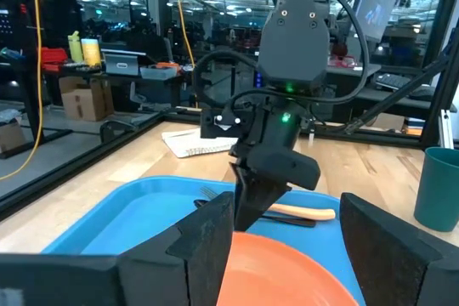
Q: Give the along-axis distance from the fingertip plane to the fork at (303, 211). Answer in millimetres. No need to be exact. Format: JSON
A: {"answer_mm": 257}
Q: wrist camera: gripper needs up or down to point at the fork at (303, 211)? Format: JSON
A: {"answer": "down"}
